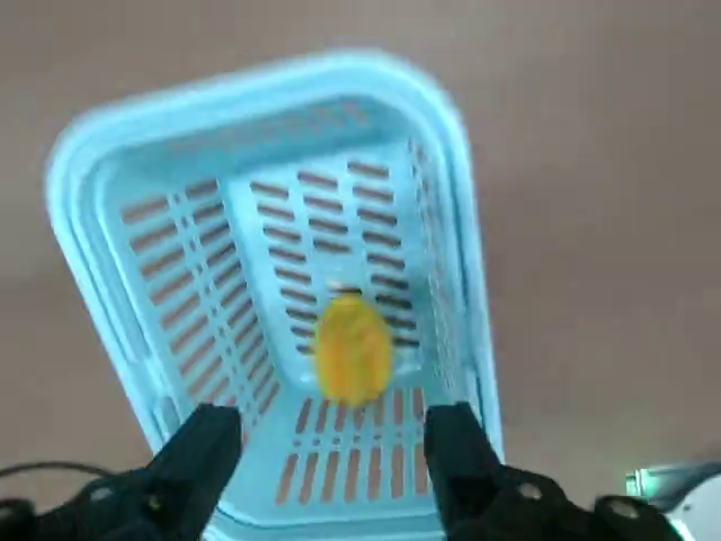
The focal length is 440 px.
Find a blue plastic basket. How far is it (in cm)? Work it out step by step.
Pixel: (80, 258)
Edges: (97, 330), (486, 285)
Apparent span = √((486 − 97)² + (330 − 285)²) = 392 px
Actual span ≈ 23.5 cm
Distance from the camera = focal length × actual span ÷ apparent span = 440 × 23.5 ÷ 392 = 26.4 cm
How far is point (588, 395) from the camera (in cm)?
45.4
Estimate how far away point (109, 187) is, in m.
0.258
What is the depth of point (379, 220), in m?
0.406
